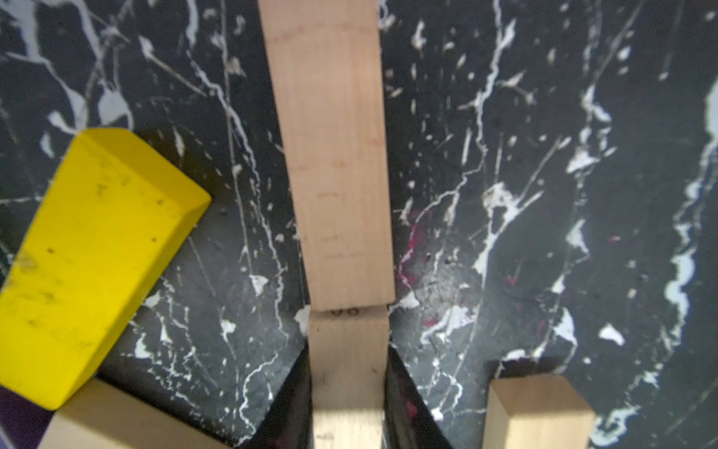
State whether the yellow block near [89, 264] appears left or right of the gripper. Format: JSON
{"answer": "left"}
